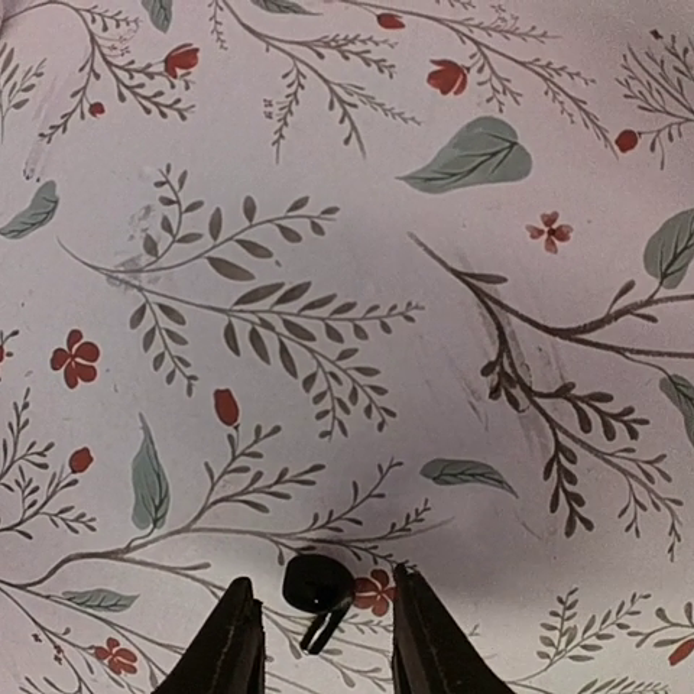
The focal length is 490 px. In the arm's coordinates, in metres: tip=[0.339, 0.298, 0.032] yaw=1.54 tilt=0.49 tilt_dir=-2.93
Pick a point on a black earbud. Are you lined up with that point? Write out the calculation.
Black earbud: pixel (315, 581)
Where the gripper would land: (335, 561)
Gap right in the image ≈ -0.005 m
Gap up in the image ≈ -0.005 m
Image right, in the arm's axes = (cos(yaw), sin(yaw)) = (cos(1.54), sin(1.54)) = (0.031, 1.000)
Image up, in the arm's axes = (-sin(yaw), cos(yaw)) = (-1.000, 0.031)
Move = gap right × image right + gap up × image up = -0.005 × (0.031, 1.000) + (-0.005) × (-1.000, 0.031) = (0.005, -0.005) m
Goal = tip + move = (0.339, 0.298) + (0.005, -0.005) = (0.344, 0.293) m
Length of the move = √(0.005² + (-0.005)²) = 0.007 m
Lined up (within 0.02 m)? 0.007 < 0.02, so yes
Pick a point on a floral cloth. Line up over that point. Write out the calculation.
Floral cloth: pixel (463, 362)
Where the gripper would land: (335, 561)
Gap right in the image ≈ 0.032 m
Gap up in the image ≈ 0.048 m
Image right, in the arm's axes = (cos(yaw), sin(yaw)) = (cos(1.54), sin(1.54)) = (0.031, 1.000)
Image up, in the arm's axes = (-sin(yaw), cos(yaw)) = (-1.000, 0.031)
Move = gap right × image right + gap up × image up = 0.032 × (0.031, 1.000) + 0.048 × (-1.000, 0.031) = (-0.047, 0.033) m
Goal = tip + move = (0.339, 0.298) + (-0.047, 0.033) = (0.292, 0.331) m
Length of the move = √((-0.047)² + 0.033²) = 0.057 m
Lined up before the move (within 0.02 m)? 0.057 ≥ 0.02, so no
